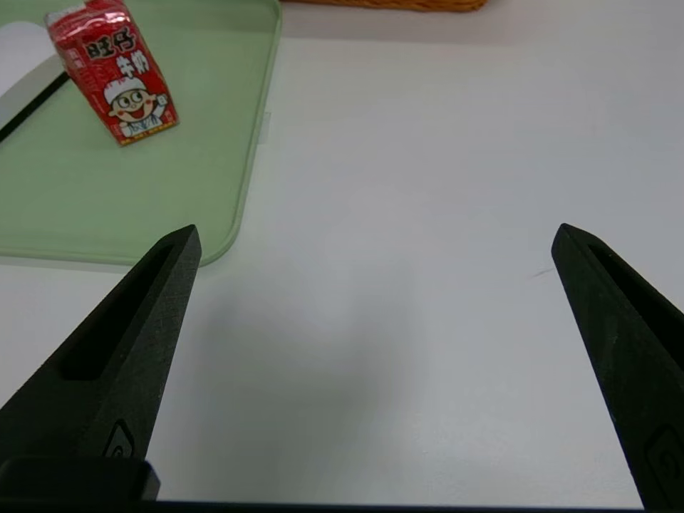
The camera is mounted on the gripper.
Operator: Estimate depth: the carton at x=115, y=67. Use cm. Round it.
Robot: 29 cm.
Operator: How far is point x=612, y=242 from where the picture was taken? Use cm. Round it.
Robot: Somewhere near 30 cm.
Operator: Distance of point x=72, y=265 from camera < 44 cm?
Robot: yes
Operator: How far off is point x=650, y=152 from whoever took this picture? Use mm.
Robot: Its depth is about 335 mm.
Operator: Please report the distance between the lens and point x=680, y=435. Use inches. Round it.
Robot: Somewhere near 3 in.
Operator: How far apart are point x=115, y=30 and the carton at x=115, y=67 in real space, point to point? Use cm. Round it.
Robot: Close to 2 cm.
